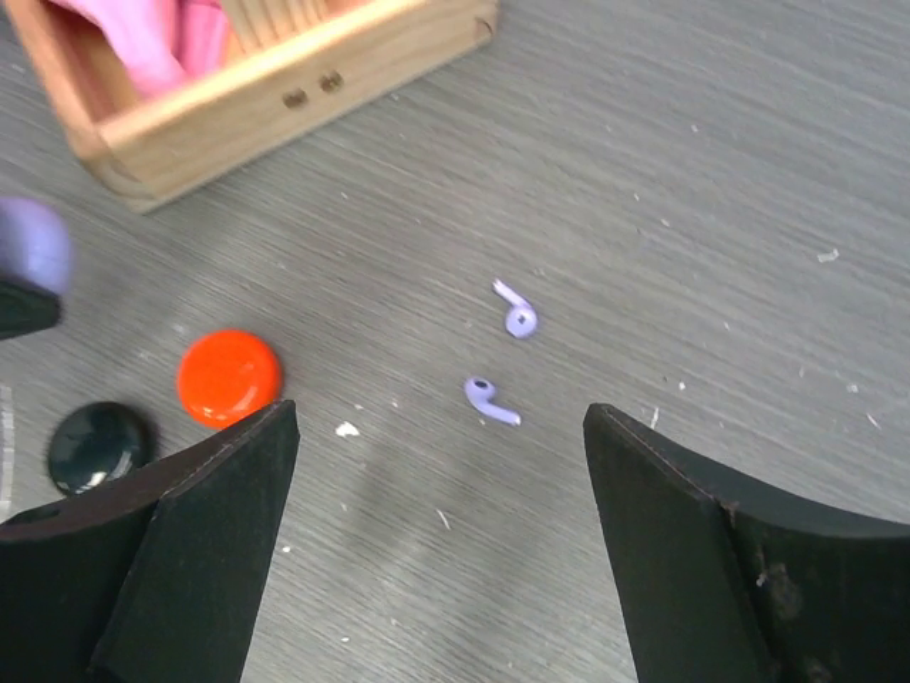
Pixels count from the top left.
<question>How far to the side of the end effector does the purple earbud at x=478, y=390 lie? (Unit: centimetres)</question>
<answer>Roughly 1.7 centimetres right.</answer>
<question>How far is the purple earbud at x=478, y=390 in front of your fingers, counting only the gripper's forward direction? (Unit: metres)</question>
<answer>Around 0.075 metres to go.</answer>
